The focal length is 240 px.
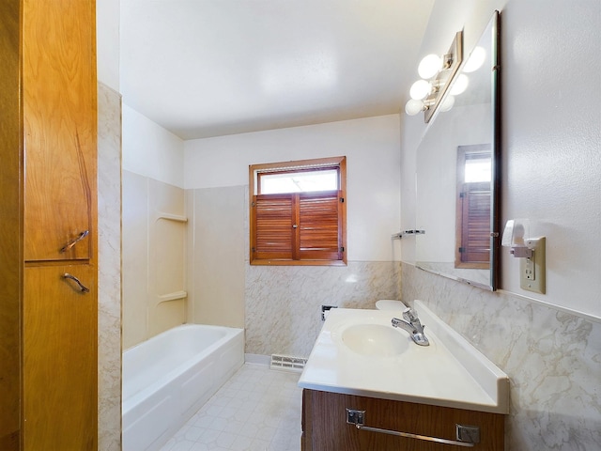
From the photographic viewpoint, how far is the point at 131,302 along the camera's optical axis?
209 cm

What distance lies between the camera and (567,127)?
459 mm

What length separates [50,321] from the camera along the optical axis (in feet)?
2.44

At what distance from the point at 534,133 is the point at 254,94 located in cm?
189

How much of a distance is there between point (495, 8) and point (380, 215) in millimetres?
1659

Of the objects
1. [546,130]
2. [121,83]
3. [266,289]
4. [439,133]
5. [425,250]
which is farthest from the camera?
[266,289]

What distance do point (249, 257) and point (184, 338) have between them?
3.53 ft

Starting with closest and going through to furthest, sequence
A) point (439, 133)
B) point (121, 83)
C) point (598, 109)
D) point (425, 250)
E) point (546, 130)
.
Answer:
point (598, 109) → point (546, 130) → point (439, 133) → point (425, 250) → point (121, 83)

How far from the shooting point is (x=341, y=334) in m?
1.22

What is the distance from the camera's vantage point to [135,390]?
1.89m

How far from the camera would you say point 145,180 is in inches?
88.4

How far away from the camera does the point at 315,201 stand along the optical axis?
2400mm

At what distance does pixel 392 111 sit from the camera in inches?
88.5

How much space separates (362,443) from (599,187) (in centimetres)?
89

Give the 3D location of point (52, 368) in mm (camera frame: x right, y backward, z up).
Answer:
(-763, -739, -440)

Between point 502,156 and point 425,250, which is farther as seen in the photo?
point 425,250

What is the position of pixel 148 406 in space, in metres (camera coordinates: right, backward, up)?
(-0.92, -1.45, -1.09)

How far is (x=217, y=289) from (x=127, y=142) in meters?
1.64

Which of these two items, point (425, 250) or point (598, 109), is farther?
point (425, 250)

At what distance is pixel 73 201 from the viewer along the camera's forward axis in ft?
2.65

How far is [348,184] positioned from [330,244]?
61 centimetres

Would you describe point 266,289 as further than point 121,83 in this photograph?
Yes

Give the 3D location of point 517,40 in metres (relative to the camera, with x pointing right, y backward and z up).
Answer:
(0.55, -0.61, 0.47)
